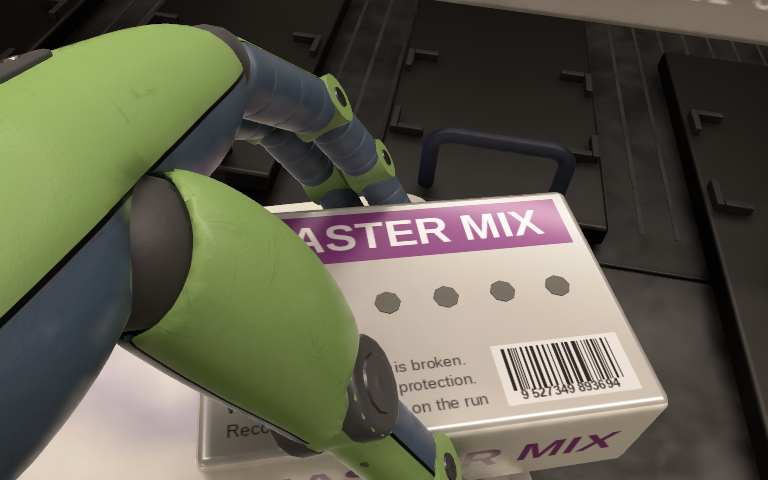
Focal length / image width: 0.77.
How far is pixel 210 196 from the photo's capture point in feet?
0.27

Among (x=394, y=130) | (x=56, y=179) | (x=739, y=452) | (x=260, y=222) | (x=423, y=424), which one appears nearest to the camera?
(x=56, y=179)

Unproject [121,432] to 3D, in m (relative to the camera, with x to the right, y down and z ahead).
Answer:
(-0.120, 0.088, 0.272)

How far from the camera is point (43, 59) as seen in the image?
8.6 centimetres

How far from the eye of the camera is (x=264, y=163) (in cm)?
37.5

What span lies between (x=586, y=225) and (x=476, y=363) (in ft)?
0.72

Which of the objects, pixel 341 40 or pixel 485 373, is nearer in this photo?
pixel 485 373

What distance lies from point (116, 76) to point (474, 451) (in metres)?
0.13

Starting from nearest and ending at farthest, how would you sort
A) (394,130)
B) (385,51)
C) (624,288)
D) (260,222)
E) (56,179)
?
(56,179) → (260,222) → (624,288) → (394,130) → (385,51)

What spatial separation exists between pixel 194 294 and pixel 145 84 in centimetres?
3.3

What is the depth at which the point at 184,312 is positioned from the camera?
8.0 centimetres

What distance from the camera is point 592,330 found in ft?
0.57

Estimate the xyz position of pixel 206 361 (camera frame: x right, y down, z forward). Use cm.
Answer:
(-2.6, 1.8, 8.6)

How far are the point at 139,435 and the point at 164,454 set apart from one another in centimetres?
1.6

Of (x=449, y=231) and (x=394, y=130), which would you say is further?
(x=394, y=130)

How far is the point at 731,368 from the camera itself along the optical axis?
1.042ft

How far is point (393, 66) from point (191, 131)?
1.366 ft

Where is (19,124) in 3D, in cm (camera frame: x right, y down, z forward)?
(-4.2, -1.3, 6.8)

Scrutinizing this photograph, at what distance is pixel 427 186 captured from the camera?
368 millimetres

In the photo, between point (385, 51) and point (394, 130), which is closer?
point (394, 130)

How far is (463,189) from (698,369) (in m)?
0.16

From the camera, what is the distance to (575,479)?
274 millimetres

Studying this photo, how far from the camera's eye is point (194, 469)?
0.863 ft
